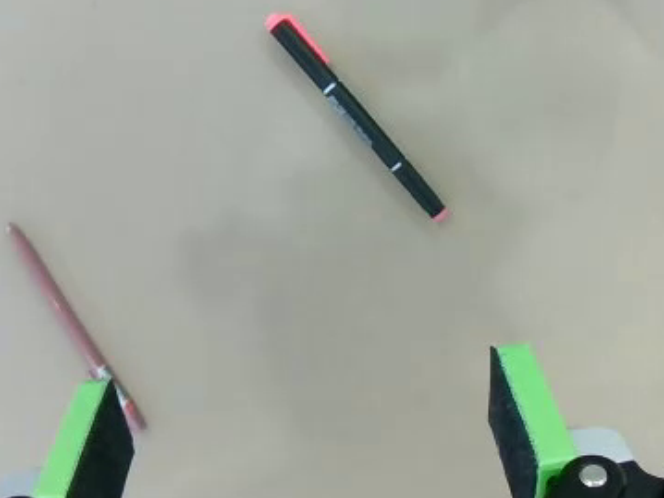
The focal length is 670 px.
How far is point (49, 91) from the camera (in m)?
0.365
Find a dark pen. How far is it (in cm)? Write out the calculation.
Pixel: (359, 117)
Edge pixels: (273, 16), (443, 217)
Size in the image = sqrt((443 - 273)^2 + (217 - 16)^2) = 263 px
Real size: about 13.5 cm
Depth = focal length * real size / size in the image = 670 * 13.5 / 263 = 34.4 cm
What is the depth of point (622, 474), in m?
0.093
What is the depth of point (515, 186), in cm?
34.0
